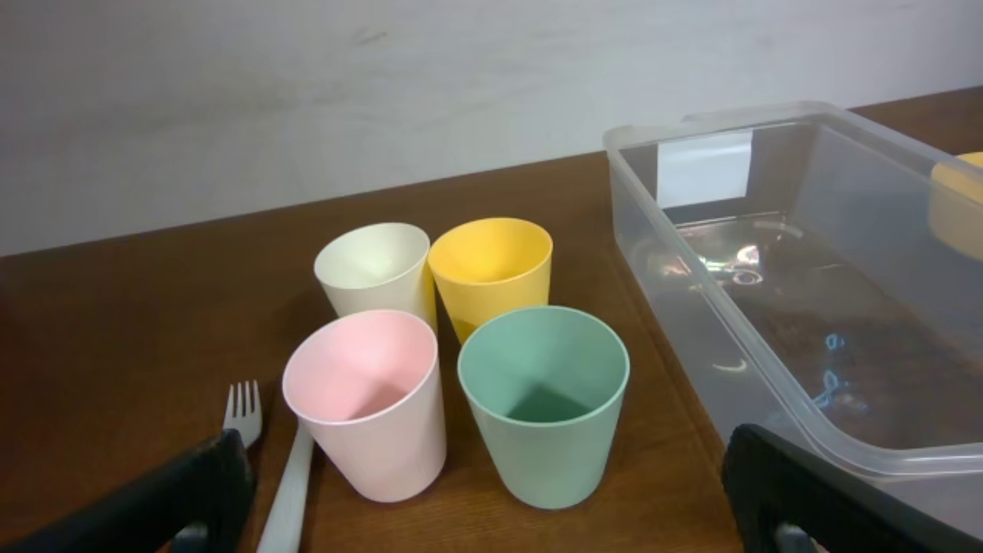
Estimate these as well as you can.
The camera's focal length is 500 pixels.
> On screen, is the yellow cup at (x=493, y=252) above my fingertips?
yes
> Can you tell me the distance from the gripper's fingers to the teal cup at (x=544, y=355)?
17.5 centimetres
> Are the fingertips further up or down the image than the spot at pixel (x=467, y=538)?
up
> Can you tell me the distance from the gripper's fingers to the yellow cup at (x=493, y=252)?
25.6 centimetres
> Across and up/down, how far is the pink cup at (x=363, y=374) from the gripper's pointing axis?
7.4 centimetres left, 10.2 centimetres down
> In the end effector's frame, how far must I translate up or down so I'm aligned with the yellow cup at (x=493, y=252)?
6.4 centimetres down
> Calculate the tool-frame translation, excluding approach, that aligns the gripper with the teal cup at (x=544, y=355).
2.8 centimetres right, 8.3 centimetres down
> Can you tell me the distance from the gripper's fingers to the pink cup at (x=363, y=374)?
20.4 centimetres
